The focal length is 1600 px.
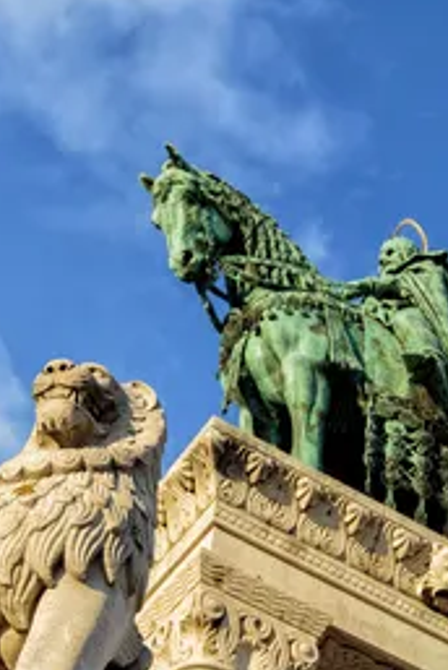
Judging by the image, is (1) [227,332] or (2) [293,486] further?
(1) [227,332]

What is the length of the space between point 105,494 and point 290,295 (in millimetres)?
8520

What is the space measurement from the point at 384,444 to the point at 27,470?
22.9 feet

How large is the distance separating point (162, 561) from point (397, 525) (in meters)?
1.90

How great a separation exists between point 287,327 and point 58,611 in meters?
8.38

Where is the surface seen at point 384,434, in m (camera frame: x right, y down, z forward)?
(1.40, 0.87, 13.94)

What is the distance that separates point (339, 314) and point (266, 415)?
1.43m

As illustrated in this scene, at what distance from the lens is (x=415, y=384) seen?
14583mm

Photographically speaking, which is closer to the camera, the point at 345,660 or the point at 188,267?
the point at 345,660

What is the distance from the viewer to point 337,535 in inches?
457

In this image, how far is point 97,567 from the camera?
668cm

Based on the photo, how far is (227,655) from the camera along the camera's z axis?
10.2 meters

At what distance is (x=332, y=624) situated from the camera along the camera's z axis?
11.0 m

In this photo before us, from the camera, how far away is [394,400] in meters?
14.3

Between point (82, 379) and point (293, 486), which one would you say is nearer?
point (82, 379)

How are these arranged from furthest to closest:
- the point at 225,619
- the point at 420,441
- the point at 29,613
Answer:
the point at 420,441 > the point at 225,619 > the point at 29,613

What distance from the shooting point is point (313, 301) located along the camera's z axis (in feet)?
50.5

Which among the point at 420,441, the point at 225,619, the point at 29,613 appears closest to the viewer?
the point at 29,613

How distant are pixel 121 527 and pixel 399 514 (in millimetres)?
5720

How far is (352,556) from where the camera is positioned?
37.9 feet

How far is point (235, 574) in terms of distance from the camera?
35.0ft

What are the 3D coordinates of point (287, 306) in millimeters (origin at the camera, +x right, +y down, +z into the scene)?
(605, -268, 15083)

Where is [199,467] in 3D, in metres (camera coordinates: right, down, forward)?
(-0.18, 0.95, 11.35)
